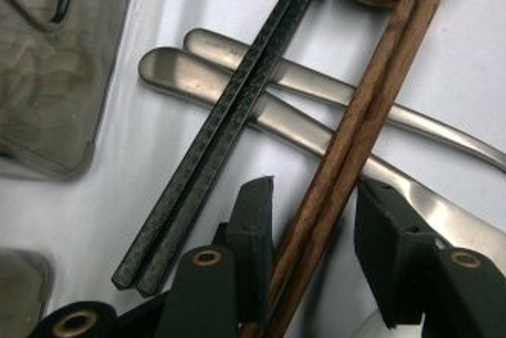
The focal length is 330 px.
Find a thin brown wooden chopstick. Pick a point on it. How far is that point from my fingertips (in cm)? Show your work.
Where the fingertips would meet: at (314, 205), depth ≈ 11.4 cm
Thin brown wooden chopstick: at (303, 248), depth ≈ 10.1 cm
Forward = object depth − fingertip depth = 10.1 − 11.4 = -1.3 cm
Right of the fingertips ≈ -0.4 cm
Down from the fingertips ≈ 1.2 cm
Straight-line distance = √(forward² + right² + down²) = √((-1.3)² + (-0.4)² + 1.2²) = 1.8 cm
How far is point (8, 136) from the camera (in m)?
0.087
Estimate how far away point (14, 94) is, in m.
0.085
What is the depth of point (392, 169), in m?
0.112
